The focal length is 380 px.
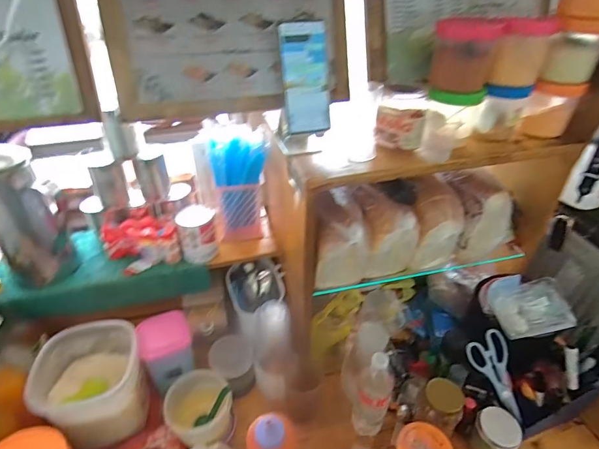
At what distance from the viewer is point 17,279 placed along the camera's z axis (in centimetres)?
72.9

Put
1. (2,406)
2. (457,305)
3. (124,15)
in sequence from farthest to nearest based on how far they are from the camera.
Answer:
1. (457,305)
2. (2,406)
3. (124,15)

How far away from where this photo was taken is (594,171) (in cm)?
66.7

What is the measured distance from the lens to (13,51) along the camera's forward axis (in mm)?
478

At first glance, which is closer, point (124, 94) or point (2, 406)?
point (124, 94)

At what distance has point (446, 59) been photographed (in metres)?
0.558

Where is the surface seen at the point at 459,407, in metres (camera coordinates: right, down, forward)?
(0.279, 0.318, 0.653)

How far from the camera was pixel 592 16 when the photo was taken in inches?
22.18

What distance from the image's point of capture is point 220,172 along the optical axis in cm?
73.9

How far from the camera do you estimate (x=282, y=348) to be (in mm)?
719

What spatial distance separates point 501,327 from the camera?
70.3 centimetres

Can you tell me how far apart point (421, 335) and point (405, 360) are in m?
0.100

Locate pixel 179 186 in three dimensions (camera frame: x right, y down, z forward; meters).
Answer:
(-0.266, -0.085, 0.834)

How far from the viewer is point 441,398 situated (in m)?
0.656

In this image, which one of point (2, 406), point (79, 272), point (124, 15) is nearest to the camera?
point (124, 15)

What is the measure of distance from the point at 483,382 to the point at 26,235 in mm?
924

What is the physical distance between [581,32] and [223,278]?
30.53 inches

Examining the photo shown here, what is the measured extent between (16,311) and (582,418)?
111.2 cm

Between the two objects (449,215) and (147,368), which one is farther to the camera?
(147,368)

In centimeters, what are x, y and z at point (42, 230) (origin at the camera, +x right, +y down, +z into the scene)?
(-48.8, 1.1, 71.2)

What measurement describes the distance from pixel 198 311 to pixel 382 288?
0.447m

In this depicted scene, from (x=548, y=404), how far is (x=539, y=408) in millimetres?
20
